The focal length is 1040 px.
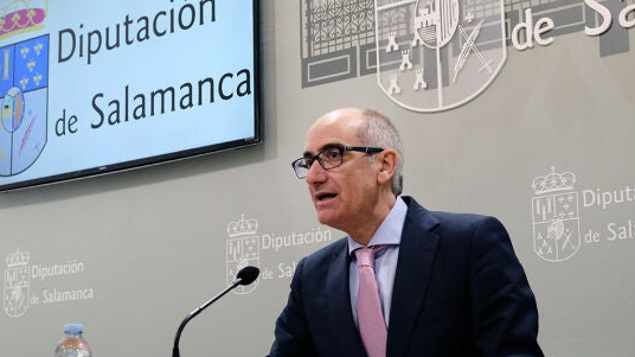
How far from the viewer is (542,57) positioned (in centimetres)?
330

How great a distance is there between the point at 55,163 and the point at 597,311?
2509mm

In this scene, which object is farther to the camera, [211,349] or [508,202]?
[211,349]

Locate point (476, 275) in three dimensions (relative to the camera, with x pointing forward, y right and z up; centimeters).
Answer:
(228, 35, -21)

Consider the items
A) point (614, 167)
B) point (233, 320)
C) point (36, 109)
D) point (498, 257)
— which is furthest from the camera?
point (36, 109)

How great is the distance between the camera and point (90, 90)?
453cm

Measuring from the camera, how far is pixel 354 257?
257cm

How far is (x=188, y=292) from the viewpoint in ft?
13.5

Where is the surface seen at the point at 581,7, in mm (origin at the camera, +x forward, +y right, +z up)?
(3234, 818, 529)

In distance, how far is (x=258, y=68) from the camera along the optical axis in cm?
397

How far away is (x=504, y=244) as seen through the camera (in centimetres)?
232

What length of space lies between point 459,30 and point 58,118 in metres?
1.99

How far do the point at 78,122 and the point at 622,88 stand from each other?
241 centimetres

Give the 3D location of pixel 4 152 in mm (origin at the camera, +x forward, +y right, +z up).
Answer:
(4751, -1441, 120)

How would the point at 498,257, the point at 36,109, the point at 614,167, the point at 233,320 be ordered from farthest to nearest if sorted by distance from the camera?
the point at 36,109, the point at 233,320, the point at 614,167, the point at 498,257

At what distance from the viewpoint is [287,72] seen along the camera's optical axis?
396cm

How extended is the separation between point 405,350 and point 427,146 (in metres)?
1.32

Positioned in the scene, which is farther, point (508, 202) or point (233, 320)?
point (233, 320)

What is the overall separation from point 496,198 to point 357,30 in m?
0.85

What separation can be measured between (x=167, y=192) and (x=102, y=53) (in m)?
0.74

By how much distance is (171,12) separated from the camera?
430 centimetres

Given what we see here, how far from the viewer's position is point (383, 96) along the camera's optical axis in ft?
12.0
